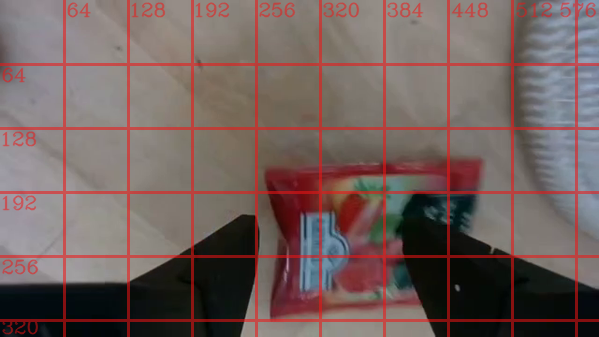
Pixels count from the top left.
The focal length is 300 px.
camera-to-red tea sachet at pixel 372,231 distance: 11.2 cm.
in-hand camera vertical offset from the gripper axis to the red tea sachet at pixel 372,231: Down: 0.5 cm.
